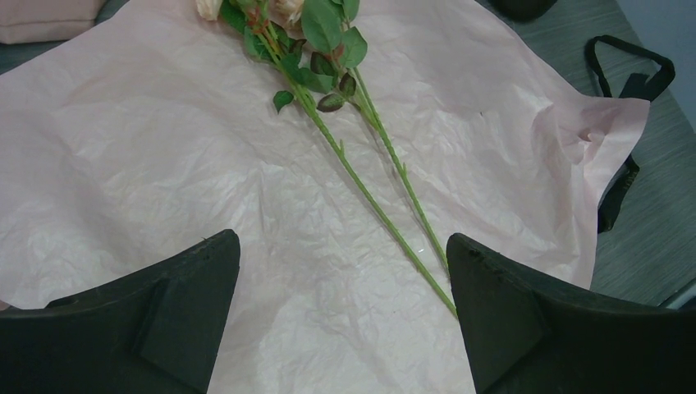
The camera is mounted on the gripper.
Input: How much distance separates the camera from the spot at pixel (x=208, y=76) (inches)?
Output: 13.0 in
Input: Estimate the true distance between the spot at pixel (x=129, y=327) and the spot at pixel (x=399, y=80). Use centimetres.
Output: 37.1 cm
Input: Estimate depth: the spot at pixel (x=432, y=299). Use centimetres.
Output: 33.9 cm
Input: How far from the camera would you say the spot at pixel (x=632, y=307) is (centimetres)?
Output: 7.2 cm
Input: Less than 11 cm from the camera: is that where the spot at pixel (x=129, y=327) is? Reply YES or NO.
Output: YES
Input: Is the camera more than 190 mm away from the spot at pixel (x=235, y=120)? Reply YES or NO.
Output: YES
